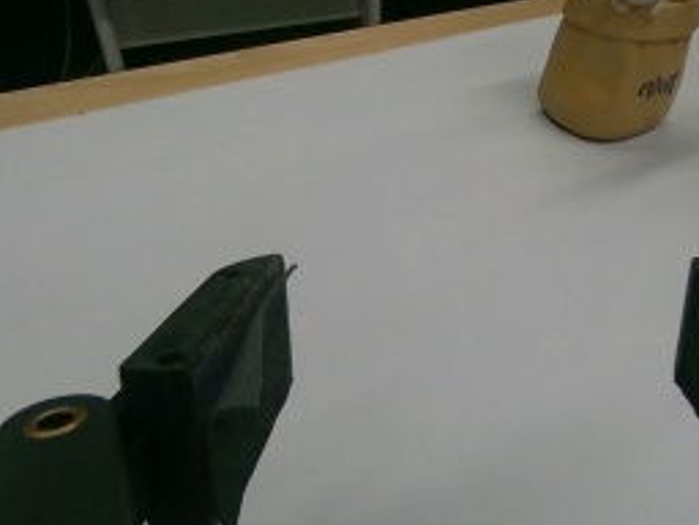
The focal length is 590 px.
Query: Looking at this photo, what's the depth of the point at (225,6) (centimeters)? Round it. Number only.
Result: 159
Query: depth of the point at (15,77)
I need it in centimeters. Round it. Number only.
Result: 155
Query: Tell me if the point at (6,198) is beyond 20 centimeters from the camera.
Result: yes
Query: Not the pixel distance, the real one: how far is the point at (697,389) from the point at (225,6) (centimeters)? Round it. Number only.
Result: 170
